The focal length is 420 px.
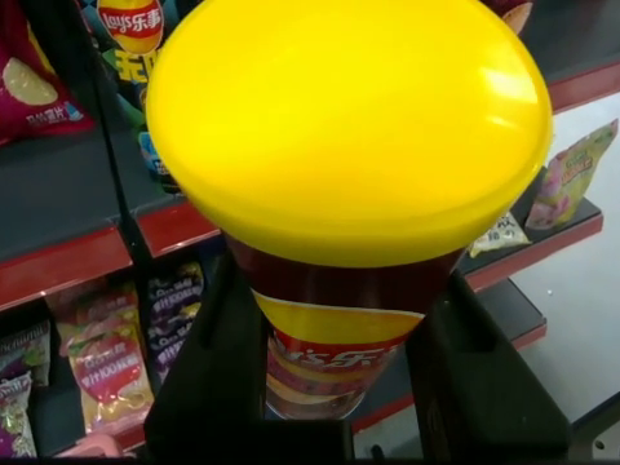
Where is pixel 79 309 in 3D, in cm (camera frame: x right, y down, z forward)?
(-42.4, 14.2, 75.2)

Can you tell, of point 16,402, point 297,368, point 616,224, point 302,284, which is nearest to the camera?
point 302,284

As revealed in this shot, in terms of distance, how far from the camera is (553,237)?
0.88 metres

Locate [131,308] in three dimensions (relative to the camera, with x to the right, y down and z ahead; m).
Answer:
(-0.325, 0.138, 0.746)

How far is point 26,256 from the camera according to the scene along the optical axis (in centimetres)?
34.8

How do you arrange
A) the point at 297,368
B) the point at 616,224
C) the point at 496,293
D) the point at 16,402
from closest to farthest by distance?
the point at 297,368
the point at 16,402
the point at 496,293
the point at 616,224

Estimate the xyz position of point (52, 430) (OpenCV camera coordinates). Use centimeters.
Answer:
(-40.6, 31.2, 63.7)

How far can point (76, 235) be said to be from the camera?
360mm

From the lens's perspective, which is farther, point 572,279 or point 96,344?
point 572,279

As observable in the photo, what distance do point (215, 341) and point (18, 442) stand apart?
0.73 metres

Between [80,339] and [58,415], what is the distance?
12.1cm

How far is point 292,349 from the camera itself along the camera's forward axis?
0.279 feet

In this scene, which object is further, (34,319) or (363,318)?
(34,319)

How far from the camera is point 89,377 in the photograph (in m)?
0.66

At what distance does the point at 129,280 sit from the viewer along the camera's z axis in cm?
79.2

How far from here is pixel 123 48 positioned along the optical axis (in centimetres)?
29.5

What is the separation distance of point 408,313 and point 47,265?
0.38 meters

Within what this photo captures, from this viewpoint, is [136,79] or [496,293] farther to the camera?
[496,293]

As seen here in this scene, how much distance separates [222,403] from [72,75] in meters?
0.57

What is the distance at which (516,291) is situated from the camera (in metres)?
1.24

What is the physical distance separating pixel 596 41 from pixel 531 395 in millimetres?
635

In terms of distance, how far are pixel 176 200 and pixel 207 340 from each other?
1.048 ft

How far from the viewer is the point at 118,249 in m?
0.37
